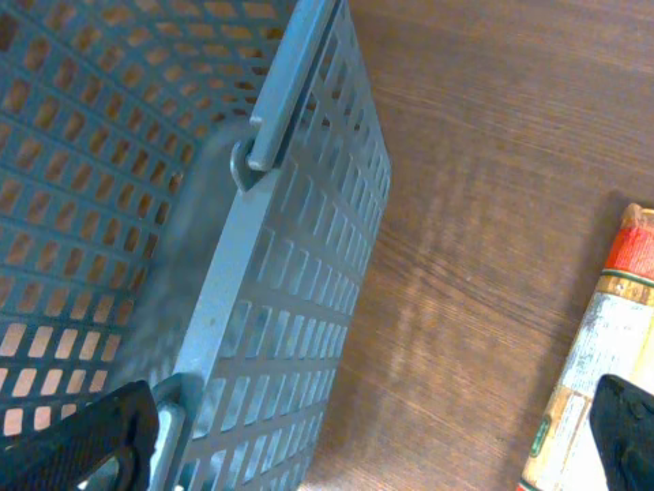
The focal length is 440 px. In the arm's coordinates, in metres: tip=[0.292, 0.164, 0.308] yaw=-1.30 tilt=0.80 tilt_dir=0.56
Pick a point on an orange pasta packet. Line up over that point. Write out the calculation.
Orange pasta packet: pixel (649, 340)
Spot straight below the gripper: (476, 390)
Offset right in the picture ≈ 0.132 m
Offset up in the picture ≈ 0.037 m
Picture right, in the arm's axes = (cos(yaw), sin(yaw)) = (cos(-1.30), sin(-1.30)) = (0.267, -0.964)
Picture up, in the arm's axes = (-sin(yaw), cos(yaw)) = (0.964, 0.267)
Move = offset right × picture right + offset up × picture up = 0.132 × (0.267, -0.964) + 0.037 × (0.964, 0.267) = (0.071, -0.117) m
Target = tip + move = (0.292, 0.164) + (0.071, -0.117) = (0.363, 0.047) m
Length of the move = √(0.071² + (-0.117)²) = 0.137 m
Lined up before moving (within 0.02 m)? 0.137 ≥ 0.02, so no
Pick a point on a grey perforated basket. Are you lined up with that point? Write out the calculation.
Grey perforated basket: pixel (146, 205)
Spot straight below the gripper: (476, 390)
Offset right in the picture ≈ -0.314 m
Offset up in the picture ≈ 0.175 m
Picture right, in the arm's axes = (cos(yaw), sin(yaw)) = (cos(-1.30), sin(-1.30)) = (0.267, -0.964)
Picture up, in the arm's axes = (-sin(yaw), cos(yaw)) = (0.964, 0.267)
Move = offset right × picture right + offset up × picture up = -0.314 × (0.267, -0.964) + 0.175 × (0.964, 0.267) = (0.085, 0.349) m
Target = tip + move = (0.292, 0.164) + (0.085, 0.349) = (0.377, 0.513) m
Length of the move = √(0.085² + 0.349²) = 0.359 m
Lined up (within 0.02 m)? 0.359 ≥ 0.02, so no
